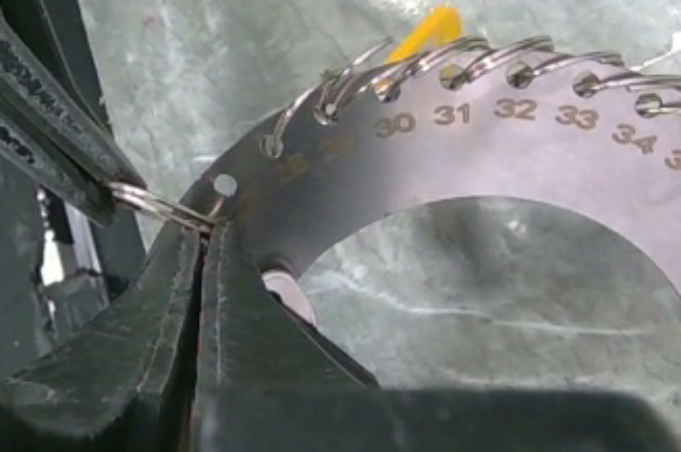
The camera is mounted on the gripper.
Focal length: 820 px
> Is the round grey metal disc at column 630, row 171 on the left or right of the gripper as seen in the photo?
Right.
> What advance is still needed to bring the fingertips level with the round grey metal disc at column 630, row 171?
0.9 centimetres.
